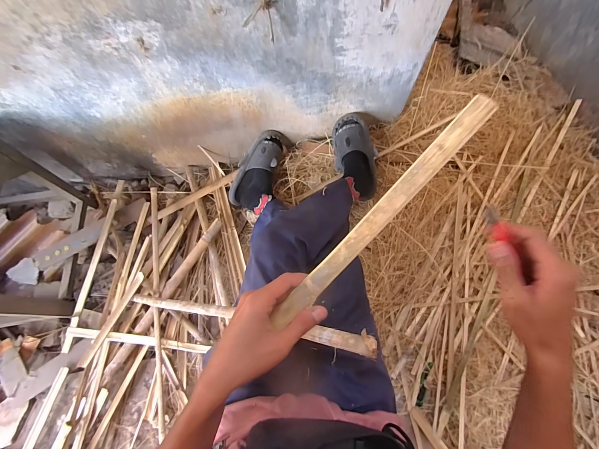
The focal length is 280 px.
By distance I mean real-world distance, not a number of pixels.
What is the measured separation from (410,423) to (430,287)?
37.8 centimetres

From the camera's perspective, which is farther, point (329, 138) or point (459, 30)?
point (459, 30)

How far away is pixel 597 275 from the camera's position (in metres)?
0.862

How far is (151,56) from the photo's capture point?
0.646 meters

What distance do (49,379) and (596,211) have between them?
71.26 inches

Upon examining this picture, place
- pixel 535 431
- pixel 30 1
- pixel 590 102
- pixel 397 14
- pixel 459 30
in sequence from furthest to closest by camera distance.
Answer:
pixel 459 30
pixel 590 102
pixel 397 14
pixel 30 1
pixel 535 431

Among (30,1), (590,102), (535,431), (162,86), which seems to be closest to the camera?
(535,431)

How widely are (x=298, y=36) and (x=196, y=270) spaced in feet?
2.521

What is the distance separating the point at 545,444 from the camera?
0.315 meters

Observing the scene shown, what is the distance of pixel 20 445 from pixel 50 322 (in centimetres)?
33.2

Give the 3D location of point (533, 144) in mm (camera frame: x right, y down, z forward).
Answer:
(834, -284, 994)

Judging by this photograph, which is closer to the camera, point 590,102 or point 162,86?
point 162,86

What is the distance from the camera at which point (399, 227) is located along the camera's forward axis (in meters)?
0.900

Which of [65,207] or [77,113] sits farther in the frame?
[65,207]

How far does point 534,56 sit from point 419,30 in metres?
0.859

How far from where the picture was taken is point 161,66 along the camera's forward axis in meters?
0.673

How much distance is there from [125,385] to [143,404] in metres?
0.084

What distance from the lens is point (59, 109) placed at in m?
0.734

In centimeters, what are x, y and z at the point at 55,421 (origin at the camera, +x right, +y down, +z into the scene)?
(-72.0, 58.2, 82.4)

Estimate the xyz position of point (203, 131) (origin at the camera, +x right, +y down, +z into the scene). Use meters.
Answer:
(-0.316, -0.306, 0.916)

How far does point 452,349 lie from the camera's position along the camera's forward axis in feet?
2.673

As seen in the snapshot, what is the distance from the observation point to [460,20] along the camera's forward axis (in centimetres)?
119.2

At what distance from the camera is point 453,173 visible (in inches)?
38.65
